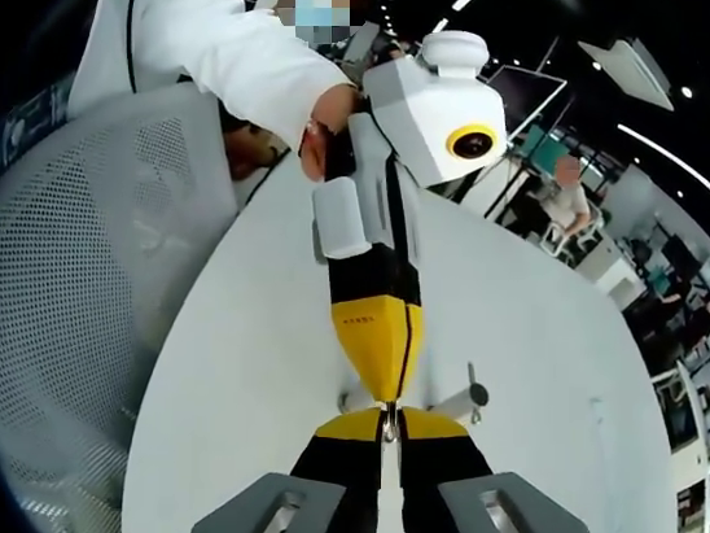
the spot at pixel (311, 357) distance to camera	9 in
farther of the spot at pixel (310, 410) and the spot at pixel (495, 86)	The spot at pixel (495, 86)
the spot at pixel (341, 201) camera range	4 in
the spot at pixel (535, 218) depth estimate	77 in
the spot at pixel (605, 237) camera range	94 in
the spot at pixel (551, 193) observed depth	70 in
spatial distance the spot at pixel (495, 86) to the spot at pixel (535, 218)	67 in
